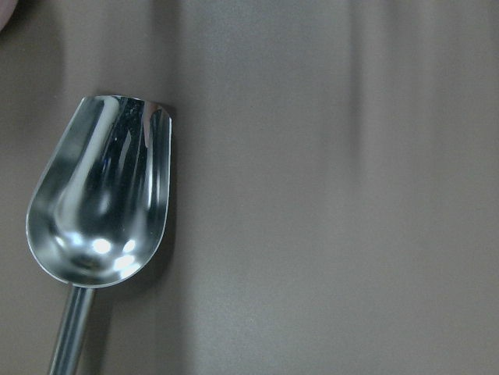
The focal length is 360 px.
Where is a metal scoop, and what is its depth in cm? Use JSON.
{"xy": [96, 219], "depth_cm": 26.6}
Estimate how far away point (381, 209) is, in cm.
30.8
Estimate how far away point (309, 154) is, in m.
0.305
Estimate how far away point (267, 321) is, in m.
0.307
